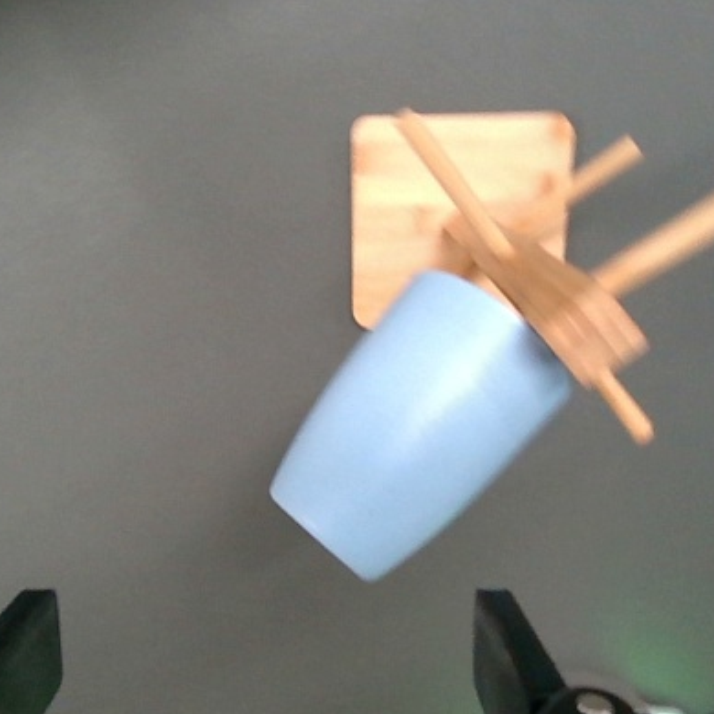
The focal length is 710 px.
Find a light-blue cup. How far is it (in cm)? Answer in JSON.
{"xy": [451, 385], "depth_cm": 25.4}
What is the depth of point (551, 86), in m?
0.516
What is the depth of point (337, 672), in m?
0.669
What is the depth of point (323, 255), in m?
0.565
